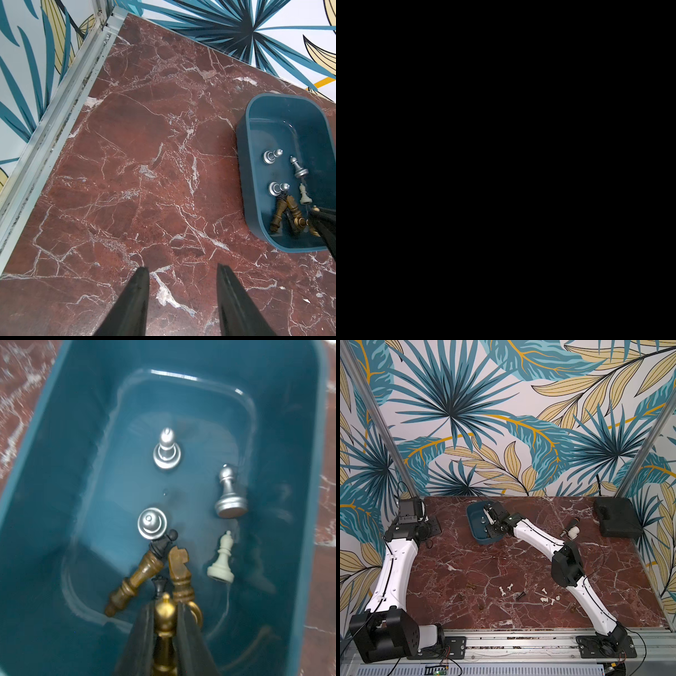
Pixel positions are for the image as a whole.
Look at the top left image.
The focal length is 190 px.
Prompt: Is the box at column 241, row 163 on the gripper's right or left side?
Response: right

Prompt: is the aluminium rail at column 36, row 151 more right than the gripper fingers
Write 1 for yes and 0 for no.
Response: 0

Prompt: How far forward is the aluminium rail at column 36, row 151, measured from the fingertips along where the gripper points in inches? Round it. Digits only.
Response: 9

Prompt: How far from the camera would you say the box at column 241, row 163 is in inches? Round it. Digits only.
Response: 13

